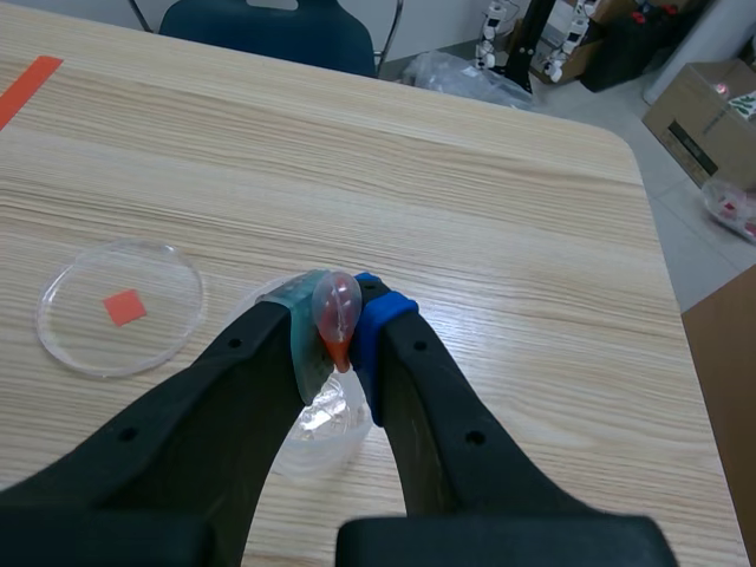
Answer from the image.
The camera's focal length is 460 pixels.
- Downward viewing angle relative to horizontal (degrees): 57
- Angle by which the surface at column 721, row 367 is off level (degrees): 88
